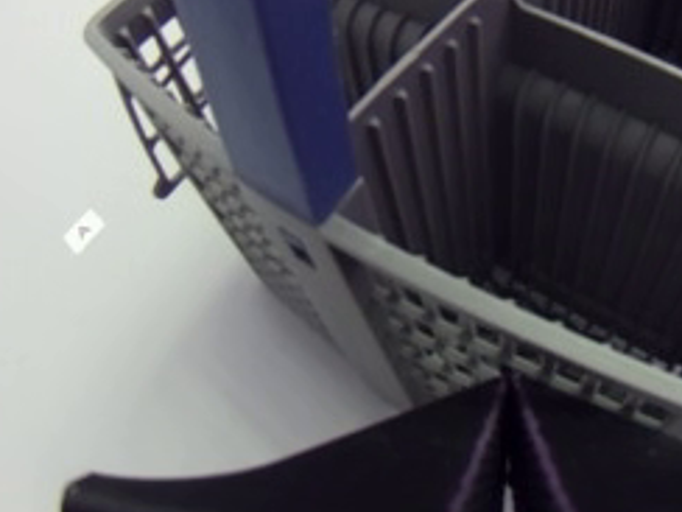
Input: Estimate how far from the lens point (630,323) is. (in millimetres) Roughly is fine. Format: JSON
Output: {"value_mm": 168}
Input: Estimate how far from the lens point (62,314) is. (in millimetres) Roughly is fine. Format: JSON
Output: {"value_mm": 243}
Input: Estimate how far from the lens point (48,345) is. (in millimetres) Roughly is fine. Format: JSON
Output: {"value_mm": 238}
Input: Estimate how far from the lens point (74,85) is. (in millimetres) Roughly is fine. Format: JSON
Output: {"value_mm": 314}
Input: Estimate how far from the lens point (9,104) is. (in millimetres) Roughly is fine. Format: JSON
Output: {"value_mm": 323}
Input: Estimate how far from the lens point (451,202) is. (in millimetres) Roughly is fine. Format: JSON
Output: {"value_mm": 150}
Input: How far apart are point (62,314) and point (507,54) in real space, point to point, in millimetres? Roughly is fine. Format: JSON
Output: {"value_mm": 200}
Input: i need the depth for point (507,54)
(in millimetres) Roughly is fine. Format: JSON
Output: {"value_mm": 136}
